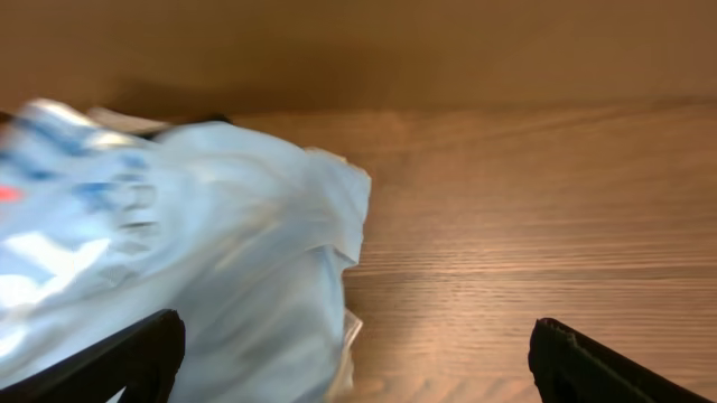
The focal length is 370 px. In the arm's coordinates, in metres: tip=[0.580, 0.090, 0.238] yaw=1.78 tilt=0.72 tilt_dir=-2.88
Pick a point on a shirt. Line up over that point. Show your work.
Shirt: at (191, 269)
Spot straight below the gripper: (370, 308)
Error right in the image ≈ -0.083 m
Error up in the image ≈ 0.021 m
Image right, in the arm's axes = (cos(yaw), sin(yaw)) = (cos(1.78), sin(1.78)) = (-0.208, 0.978)
Image up, in the arm's axes = (-sin(yaw), cos(yaw)) = (-0.978, -0.208)
Move = error right · image right + error up · image up = -0.083 · (-0.208, 0.978) + 0.021 · (-0.978, -0.208) = (-0.003, -0.086) m
New position = tip + move = (0.580, 0.090) + (-0.003, -0.086) = (0.577, 0.004) m
Length of the move = √((-0.003)² + (-0.086)²) = 0.086 m
Lined up before the move (within 0.02 m)? 0.086 ≥ 0.02, so no
